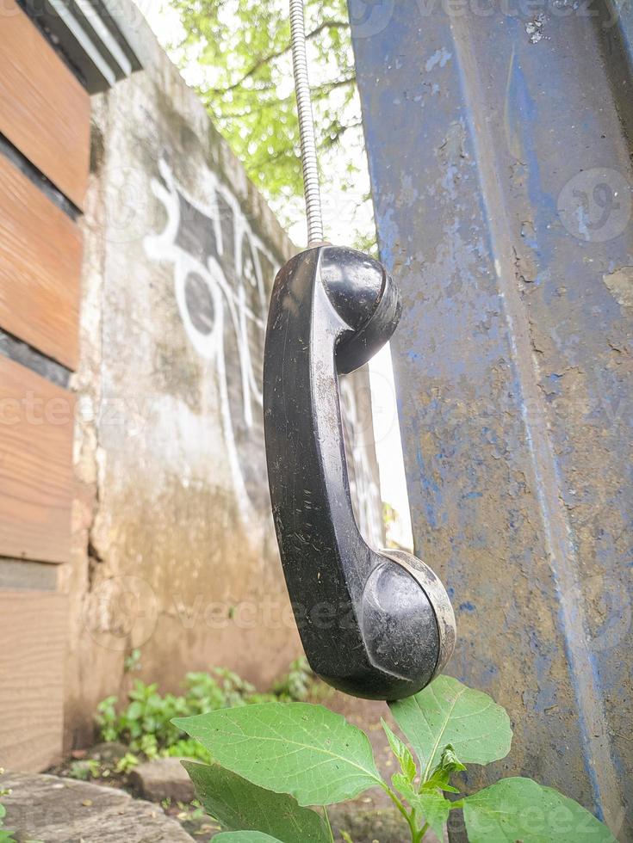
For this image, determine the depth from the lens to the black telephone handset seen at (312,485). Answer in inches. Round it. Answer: roughly 16 in
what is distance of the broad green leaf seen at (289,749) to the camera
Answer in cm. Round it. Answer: roughly 40 cm
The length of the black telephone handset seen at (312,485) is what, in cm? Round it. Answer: roughly 21 cm
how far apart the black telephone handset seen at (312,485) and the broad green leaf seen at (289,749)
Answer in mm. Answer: roughly 118 mm
